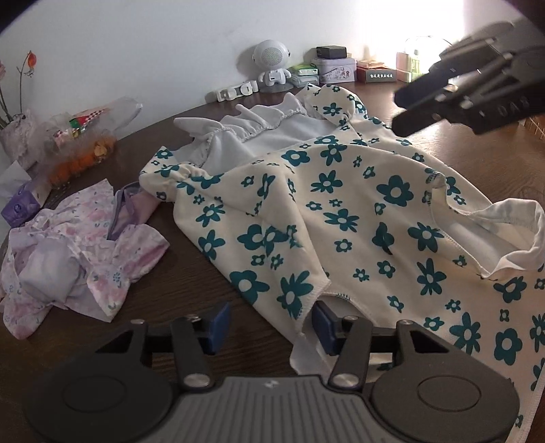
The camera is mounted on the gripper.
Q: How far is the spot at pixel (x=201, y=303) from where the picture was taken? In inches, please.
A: Its depth is about 7.5 in.
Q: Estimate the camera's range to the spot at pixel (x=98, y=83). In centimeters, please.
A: Maybe 41.5 cm.
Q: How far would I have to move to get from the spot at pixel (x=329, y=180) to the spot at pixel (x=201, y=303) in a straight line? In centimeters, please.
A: About 16.9 cm apart.
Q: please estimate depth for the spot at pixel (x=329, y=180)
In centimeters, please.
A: About 24.6 cm.
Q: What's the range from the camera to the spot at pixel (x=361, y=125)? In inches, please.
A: Estimated at 12.0 in.
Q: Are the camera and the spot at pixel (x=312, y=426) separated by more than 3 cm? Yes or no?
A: Yes.
